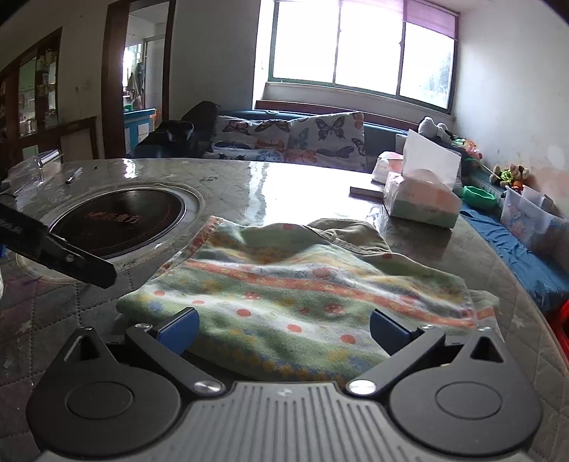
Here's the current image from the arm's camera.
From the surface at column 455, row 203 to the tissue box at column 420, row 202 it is 6.7cm.
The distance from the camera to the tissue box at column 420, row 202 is 37.9cm.
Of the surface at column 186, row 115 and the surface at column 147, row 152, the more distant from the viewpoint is the surface at column 186, row 115.
